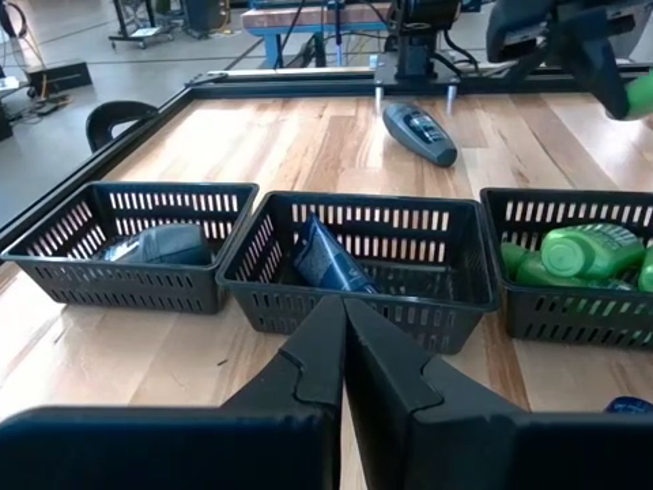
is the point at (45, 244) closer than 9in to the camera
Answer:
nope
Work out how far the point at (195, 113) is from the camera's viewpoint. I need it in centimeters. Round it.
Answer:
about 70cm
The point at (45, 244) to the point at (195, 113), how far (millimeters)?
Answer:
about 432mm
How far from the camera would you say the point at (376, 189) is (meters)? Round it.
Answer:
about 0.46m
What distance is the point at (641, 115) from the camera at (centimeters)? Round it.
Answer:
about 32cm
